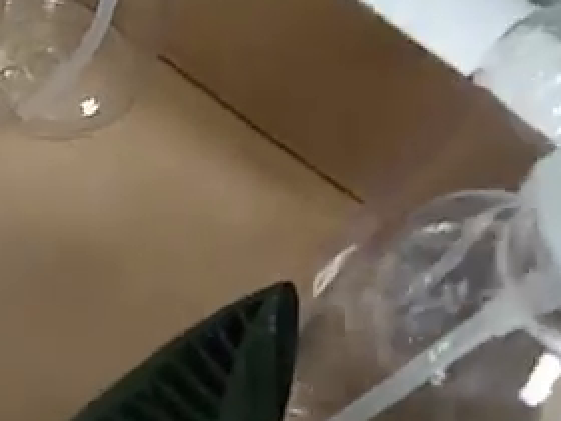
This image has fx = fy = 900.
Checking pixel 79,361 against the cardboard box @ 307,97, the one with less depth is pixel 79,361.
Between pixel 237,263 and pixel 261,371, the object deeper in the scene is pixel 237,263.
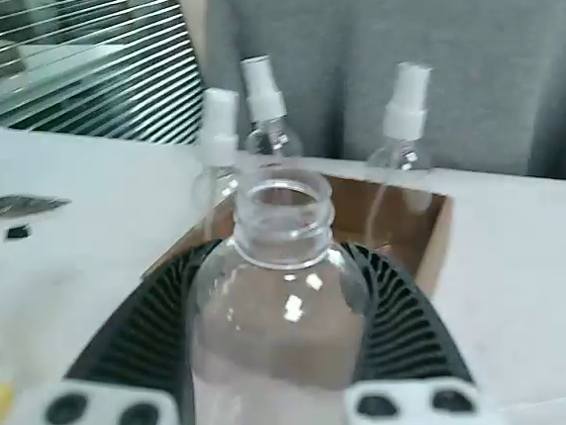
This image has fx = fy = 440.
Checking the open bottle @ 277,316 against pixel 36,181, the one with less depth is the open bottle @ 277,316.
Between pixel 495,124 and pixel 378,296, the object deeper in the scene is pixel 495,124.
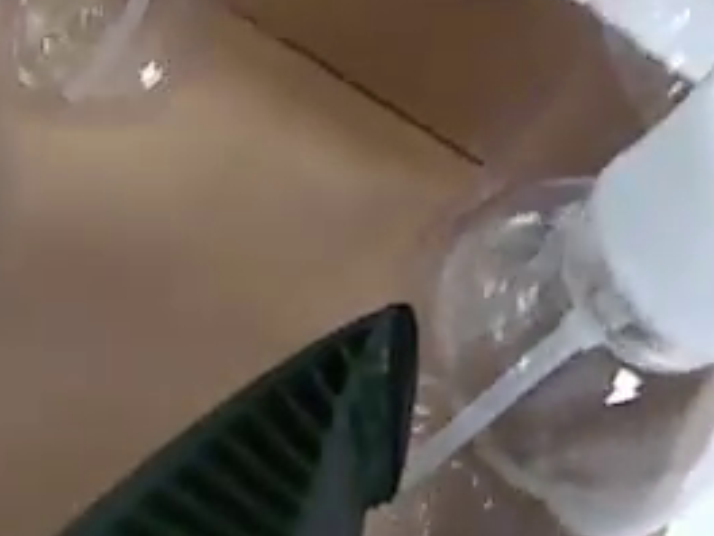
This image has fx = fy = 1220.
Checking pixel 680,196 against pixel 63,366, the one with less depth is pixel 680,196.
